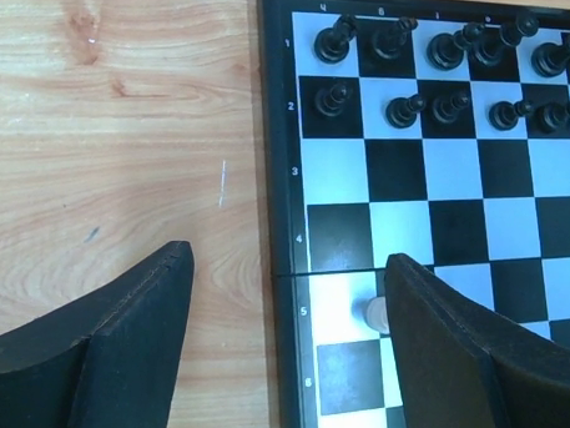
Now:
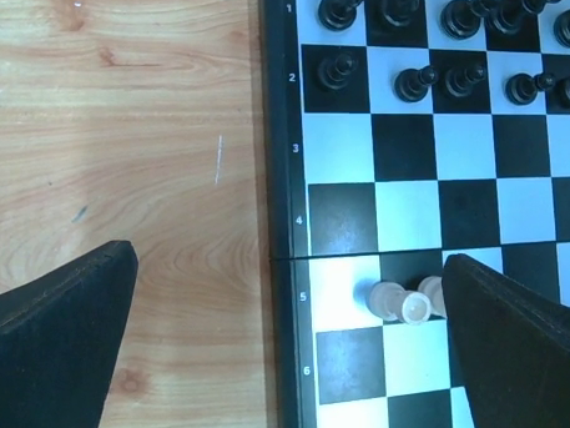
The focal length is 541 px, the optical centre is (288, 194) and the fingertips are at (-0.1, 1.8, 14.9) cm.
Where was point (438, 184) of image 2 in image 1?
[428, 204]
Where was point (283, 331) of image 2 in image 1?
[285, 345]
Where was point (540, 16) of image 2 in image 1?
[518, 49]
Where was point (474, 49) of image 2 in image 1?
[458, 79]
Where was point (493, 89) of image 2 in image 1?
[477, 115]
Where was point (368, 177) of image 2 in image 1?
[363, 198]
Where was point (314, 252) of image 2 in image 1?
[314, 269]
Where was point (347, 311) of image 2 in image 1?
[345, 325]
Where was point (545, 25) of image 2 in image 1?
[523, 57]
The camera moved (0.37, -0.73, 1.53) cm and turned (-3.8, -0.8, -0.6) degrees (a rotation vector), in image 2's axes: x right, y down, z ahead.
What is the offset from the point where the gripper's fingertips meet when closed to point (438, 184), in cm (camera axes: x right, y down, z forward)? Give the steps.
Match in image 1: (428, 204)
Lens distortion: small
Without the rotation = (428, 204) rotated by (3.8, 0.8, 0.6) degrees = (436, 170)
Disparity in y = 170 − 184 = -14 px
Pixels from centre = 170 − 194 = -24 px
Depth = (focal length × move down − pixels from centre × move ahead) / disparity = (541 × (-0.73) − (-24) × 1.53) / (-14) = (-394.93 − (-36.72)) / (-14) = -358.21 / (-14) = 25.6 cm
Right of the camera = (x − centre x) × depth / focal length = (438 − 288) × 25.6 / 541 = 7.1 cm
Down from the camera = (y − centre y) × depth / focal length = (184 − 194) × 25.6 / 541 = -0.5 cm
Offset = (right, down, depth) − fingertips = (7.1, -0.5, 25.6) − (-0.1, 1.8, 14.9) = (7.2, -2.3, 10.7) cm
Would closing now pinch that exact spot? no
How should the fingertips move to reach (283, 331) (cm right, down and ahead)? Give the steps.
Match in image 1: (285, 345)
Lens distortion: small
Without the rotation = (285, 345) rotated by (3.8, 0.8, 0.6) degrees = (291, 307)
Disparity in y = 307 − 331 = -24 px
Pixels from centre = 307 − 194 = 113 px
Depth = (focal length × move down − pixels from centre × move ahead) / disparity = (541 × (-0.73) − 113 × 1.53) / (-24) = (-394.93 − 172.89) / (-24) = -567.82 / (-24) = 23.7 cm
Right of the camera = (x − centre x) × depth / focal length = (283 − 288) × 23.7 / 541 = -0.2 cm
Down from the camera = (y − centre y) × depth / focal length = (331 − 194) × 23.7 / 541 = 6.0 cm
Offset = (right, down, depth) − fingertips = (-0.2, 6.0, 23.7) − (-0.1, 1.8, 14.9) = (-0.1, 4.2, 8.8) cm
Would closing now pinch that exact spot? no
